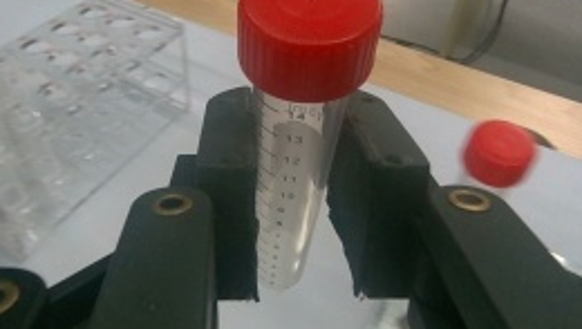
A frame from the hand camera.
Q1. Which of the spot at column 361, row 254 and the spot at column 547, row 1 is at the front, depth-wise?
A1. spot at column 361, row 254

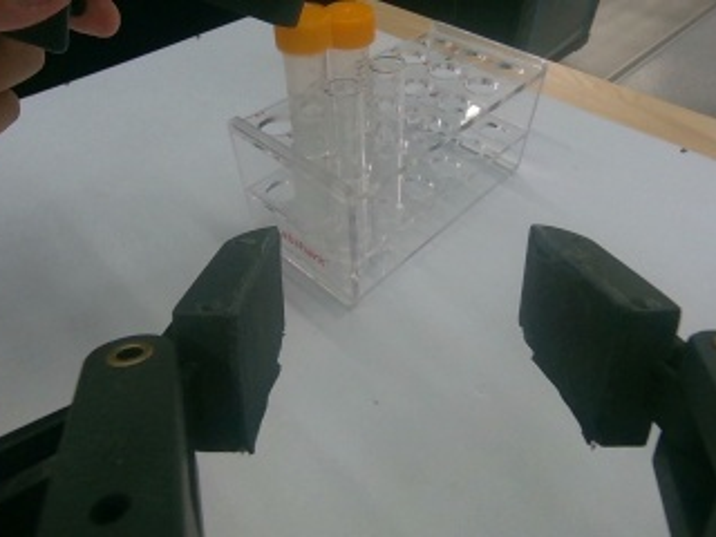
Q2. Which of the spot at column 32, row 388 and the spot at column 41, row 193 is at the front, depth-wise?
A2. spot at column 32, row 388

